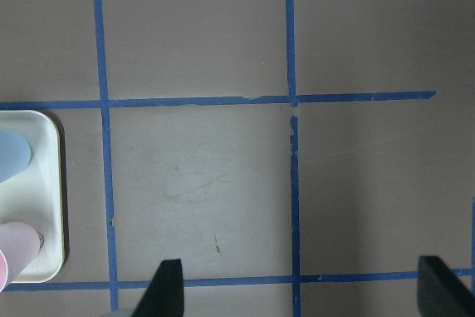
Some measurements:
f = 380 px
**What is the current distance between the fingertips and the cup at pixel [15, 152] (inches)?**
approx. 16.8 in

